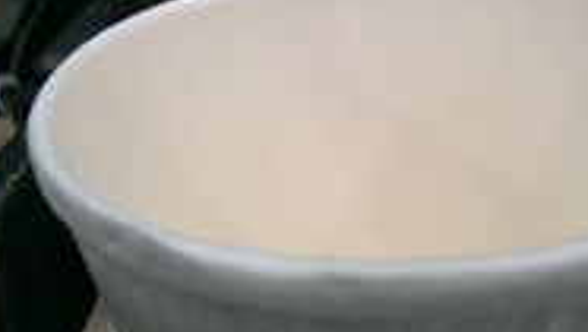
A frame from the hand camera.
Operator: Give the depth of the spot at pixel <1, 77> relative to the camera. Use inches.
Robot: 6.8
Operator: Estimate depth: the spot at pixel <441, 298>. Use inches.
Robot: 1.9
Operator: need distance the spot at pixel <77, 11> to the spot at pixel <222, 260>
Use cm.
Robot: 16.4
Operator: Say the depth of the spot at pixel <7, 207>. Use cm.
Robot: 7.8
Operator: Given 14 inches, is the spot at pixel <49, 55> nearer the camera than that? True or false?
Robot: true
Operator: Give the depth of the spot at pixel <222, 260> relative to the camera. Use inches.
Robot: 2.0
